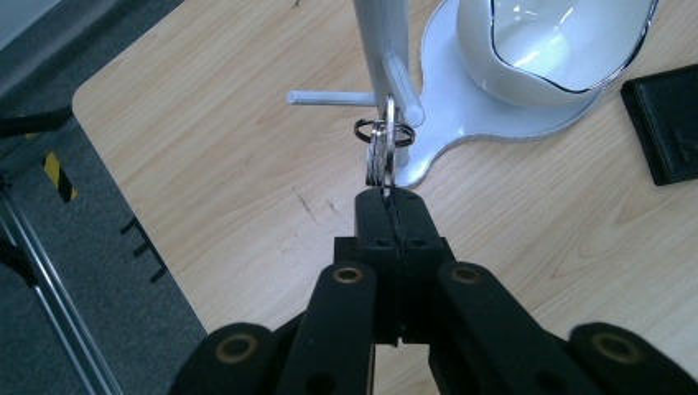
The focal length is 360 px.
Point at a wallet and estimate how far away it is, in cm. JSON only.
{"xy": [669, 124], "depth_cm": 29.3}
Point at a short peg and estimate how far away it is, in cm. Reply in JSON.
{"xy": [402, 84], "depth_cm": 10.6}
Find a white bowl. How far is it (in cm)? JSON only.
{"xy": [552, 41], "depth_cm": 32.0}
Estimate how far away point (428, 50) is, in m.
0.339
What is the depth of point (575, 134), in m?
0.318
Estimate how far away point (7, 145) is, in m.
1.182
